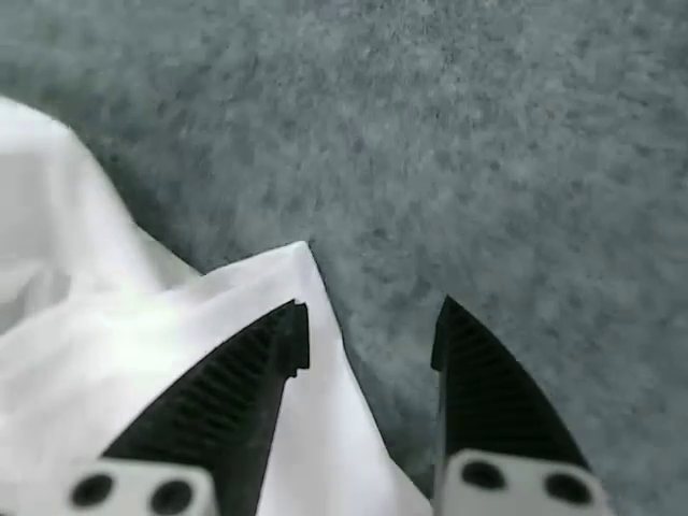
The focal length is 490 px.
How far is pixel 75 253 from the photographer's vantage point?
5.36 inches

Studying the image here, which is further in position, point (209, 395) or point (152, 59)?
point (152, 59)

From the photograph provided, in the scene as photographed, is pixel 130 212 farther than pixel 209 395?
Yes

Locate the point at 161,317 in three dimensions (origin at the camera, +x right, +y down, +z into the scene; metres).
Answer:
(-0.051, 0.019, 0.141)

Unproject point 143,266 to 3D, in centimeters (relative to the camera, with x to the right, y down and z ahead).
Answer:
(-5.5, 0.4, 13.9)

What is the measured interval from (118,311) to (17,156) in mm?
49

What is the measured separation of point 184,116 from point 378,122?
0.056 meters

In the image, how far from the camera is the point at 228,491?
0.076m

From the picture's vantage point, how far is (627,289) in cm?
15.7

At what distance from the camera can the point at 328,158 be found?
0.469 ft

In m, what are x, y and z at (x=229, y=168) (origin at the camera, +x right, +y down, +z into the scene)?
(-0.032, -0.024, 0.143)

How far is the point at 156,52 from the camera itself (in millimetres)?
135

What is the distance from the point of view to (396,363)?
0.522 feet

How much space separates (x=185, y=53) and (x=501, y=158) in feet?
0.311

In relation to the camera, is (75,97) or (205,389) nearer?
(205,389)

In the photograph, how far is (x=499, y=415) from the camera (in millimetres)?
89

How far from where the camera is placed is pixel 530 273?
0.154 meters

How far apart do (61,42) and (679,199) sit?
0.187 m

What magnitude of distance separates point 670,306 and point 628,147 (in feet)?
0.179

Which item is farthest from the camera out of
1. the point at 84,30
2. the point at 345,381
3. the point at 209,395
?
the point at 345,381

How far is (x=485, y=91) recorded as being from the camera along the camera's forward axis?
0.461 ft

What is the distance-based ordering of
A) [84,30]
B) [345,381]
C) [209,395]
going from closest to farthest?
1. [209,395]
2. [84,30]
3. [345,381]

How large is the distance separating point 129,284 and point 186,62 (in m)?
0.064
